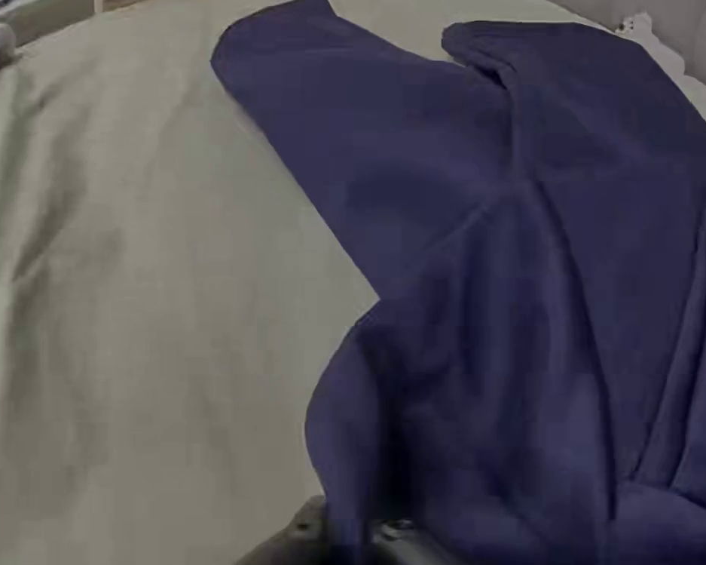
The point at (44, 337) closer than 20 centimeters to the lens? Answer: yes
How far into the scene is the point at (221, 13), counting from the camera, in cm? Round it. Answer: 46 centimeters
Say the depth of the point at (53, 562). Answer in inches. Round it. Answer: 3 inches
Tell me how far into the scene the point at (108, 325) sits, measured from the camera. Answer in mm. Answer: 142 millimeters
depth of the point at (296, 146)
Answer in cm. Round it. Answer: 20 centimeters
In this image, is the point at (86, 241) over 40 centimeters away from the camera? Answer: no
